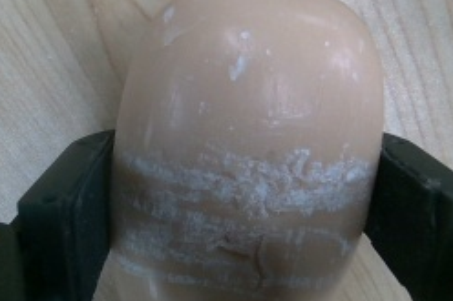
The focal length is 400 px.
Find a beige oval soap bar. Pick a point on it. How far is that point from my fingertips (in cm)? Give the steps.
Where the fingertips would meet: pixel (246, 168), depth: about 11.2 cm
Beige oval soap bar: pixel (249, 126), depth: about 6.6 cm
Forward = object depth - fingertip depth = 6.6 - 11.2 = -4.6 cm
Right of the fingertips: about -0.3 cm
Down from the fingertips: about -1.0 cm
Straight-line distance = sqrt(forward^2 + right^2 + down^2) = sqrt((-4.6)^2 + (-0.3)^2 + (-1.0)^2) = 4.7 cm
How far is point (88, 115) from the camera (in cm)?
9.7
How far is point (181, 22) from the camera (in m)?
0.067
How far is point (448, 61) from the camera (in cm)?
9.7
